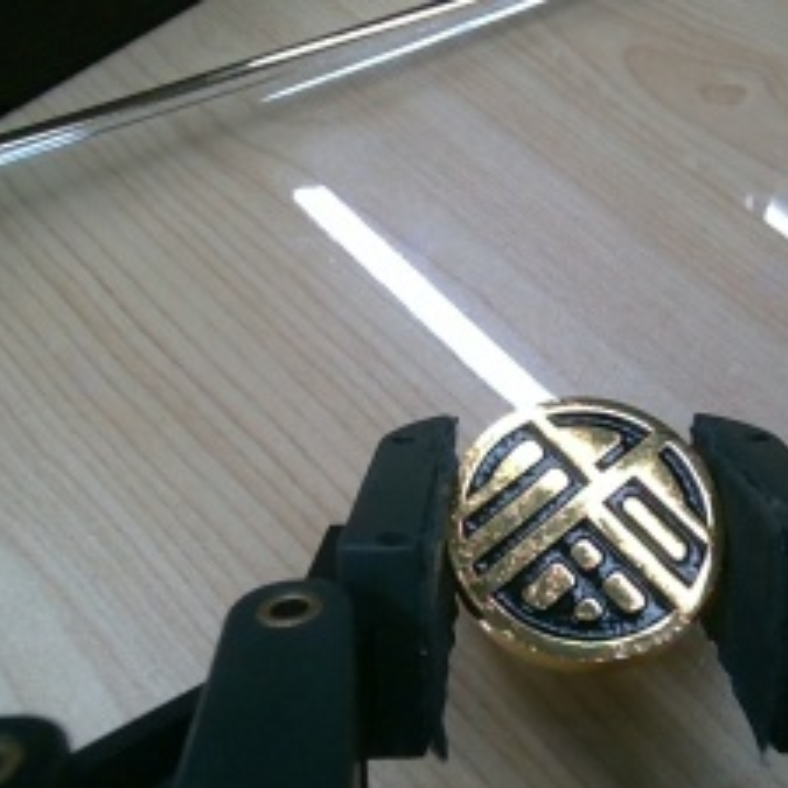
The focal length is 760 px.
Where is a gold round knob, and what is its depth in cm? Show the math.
Position in the image: (583, 548)
Opposite edges: (583, 401), (583, 663)
Apparent span = 663 − 401 = 262 px
Actual span ≈ 2.9 cm
Distance = focal length × actual span / apparent span = 760 × 2.9 / 262 = 8.4 cm
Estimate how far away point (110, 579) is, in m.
0.122
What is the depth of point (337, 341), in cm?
13.9
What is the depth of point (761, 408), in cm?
12.9
